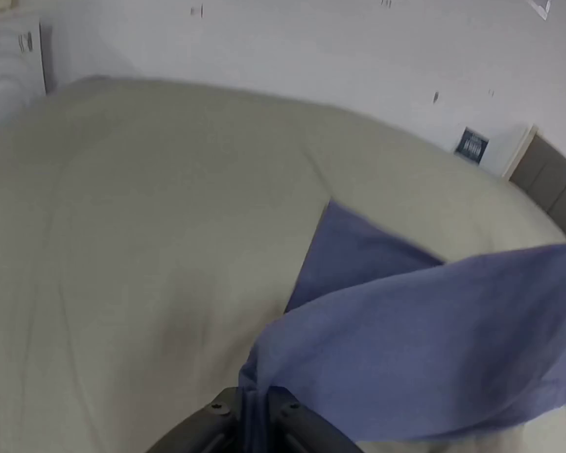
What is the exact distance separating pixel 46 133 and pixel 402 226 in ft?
2.627

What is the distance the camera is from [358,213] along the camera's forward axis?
18.48 inches

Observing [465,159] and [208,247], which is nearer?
[208,247]

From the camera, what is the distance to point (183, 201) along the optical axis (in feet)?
1.270

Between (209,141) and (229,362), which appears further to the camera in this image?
(209,141)

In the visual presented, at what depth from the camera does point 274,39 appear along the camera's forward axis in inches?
34.56

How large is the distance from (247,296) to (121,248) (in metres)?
0.164

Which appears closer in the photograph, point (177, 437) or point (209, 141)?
point (177, 437)

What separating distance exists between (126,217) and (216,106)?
0.566 m

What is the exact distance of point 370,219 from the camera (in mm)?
475

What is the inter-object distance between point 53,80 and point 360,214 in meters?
1.333

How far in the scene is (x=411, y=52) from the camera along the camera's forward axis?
2.934 ft

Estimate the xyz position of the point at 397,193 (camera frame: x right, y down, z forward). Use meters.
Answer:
(0.260, -0.081, 0.603)

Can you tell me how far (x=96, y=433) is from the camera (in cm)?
14.4

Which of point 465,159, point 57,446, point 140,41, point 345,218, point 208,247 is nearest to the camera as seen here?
point 57,446

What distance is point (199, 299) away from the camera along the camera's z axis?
0.271 m

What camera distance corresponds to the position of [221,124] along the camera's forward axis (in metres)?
0.659

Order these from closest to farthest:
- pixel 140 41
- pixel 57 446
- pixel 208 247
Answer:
pixel 57 446
pixel 208 247
pixel 140 41

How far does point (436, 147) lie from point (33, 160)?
1431mm

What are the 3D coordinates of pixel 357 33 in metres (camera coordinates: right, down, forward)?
(0.287, -0.718, 0.864)

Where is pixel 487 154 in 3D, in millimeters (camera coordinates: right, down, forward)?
(1025, -396, 1146)

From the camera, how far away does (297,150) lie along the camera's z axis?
62.6cm

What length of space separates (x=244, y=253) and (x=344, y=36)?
3.125 feet
